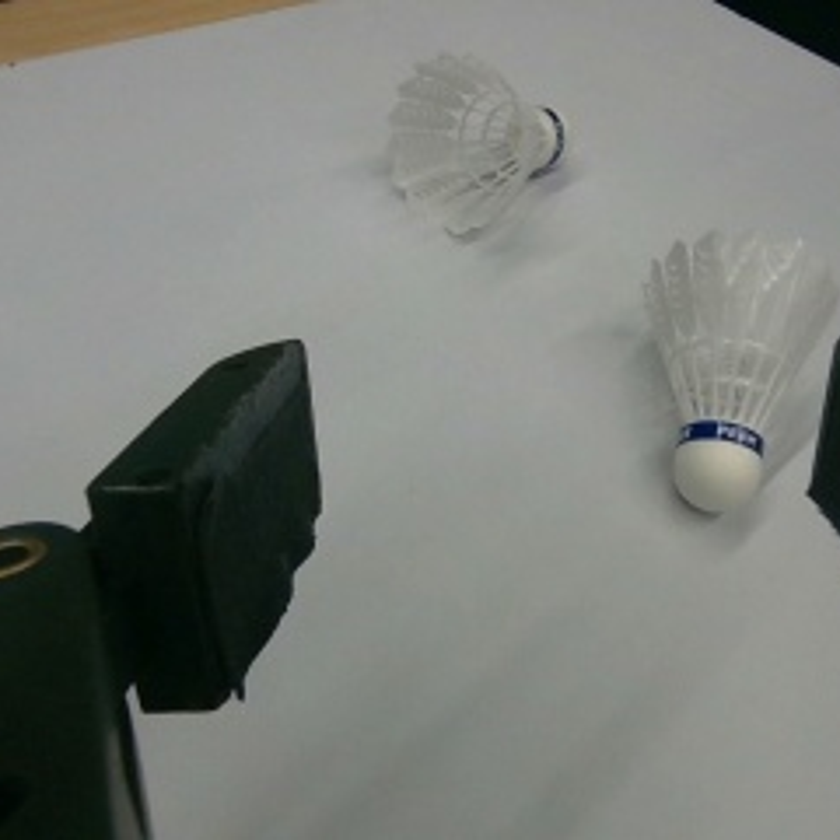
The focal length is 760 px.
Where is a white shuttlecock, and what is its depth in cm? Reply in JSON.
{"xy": [474, 141], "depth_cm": 31.0}
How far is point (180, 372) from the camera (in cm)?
23.5
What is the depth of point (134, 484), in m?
0.070
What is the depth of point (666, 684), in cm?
19.8
